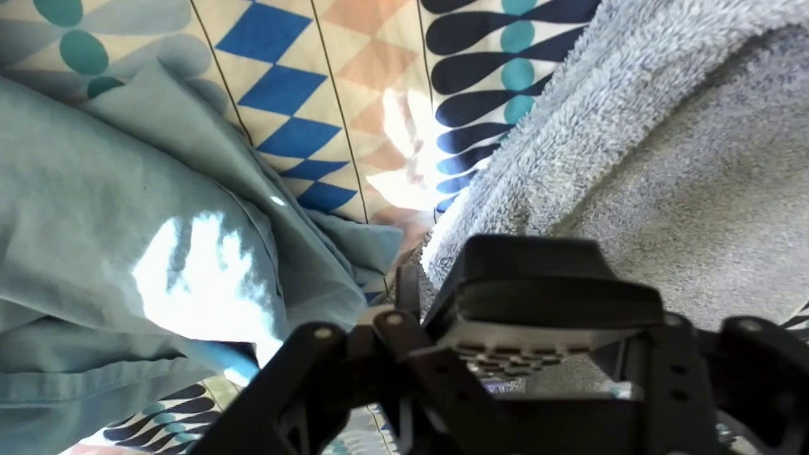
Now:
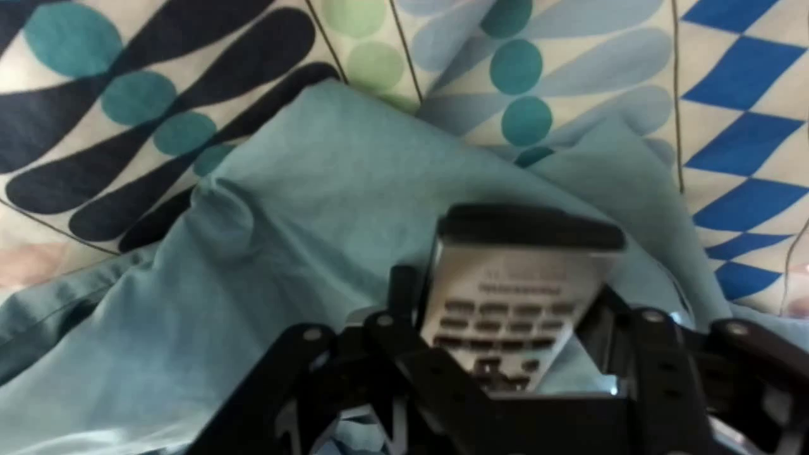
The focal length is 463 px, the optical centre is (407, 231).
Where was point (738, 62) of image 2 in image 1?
[256, 22]
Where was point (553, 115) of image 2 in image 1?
[108, 50]
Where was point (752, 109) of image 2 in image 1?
[279, 62]
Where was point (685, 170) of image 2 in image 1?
[239, 108]
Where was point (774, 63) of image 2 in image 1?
[288, 28]
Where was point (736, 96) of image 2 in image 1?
[262, 51]
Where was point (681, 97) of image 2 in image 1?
[215, 47]
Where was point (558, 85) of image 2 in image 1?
[103, 23]
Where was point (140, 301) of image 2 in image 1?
out of view
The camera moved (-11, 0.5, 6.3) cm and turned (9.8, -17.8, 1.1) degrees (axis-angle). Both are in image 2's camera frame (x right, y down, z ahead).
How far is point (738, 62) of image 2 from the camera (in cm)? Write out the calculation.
In image 1: (256, 22)
Lens distortion: small
With the camera's turn undone = (256, 22) rotated by (-9.8, 17.8, -1.1) degrees = (406, 121)
Shift in x = 406 - 738 = -332 px
Pixels from centre = 406 - 407 = -1 px
Depth = (focal length * move right - pixels from centre * move ahead) / shift = (463 * (-11) - (-1) * 6.3) / (-332) = (-5093 - (-6.3)) / (-332) = -5086.7 / (-332) = 15.3 cm
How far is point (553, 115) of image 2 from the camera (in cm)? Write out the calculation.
In image 1: (108, 50)
Lens distortion: small
With the camera's turn undone = (108, 50) rotated by (-9.8, 17.8, -1.1) degrees = (289, 157)
Shift in x = 289 - 553 = -264 px
Pixels from centre = 289 - 407 = -118 px
Depth = (focal length * move right - pixels from centre * move ahead) / shift = (463 * (-11) - (-118) * 6.3) / (-264) = (-5093 - (-743.4)) / (-264) = -4349.6 / (-264) = 16.5 cm
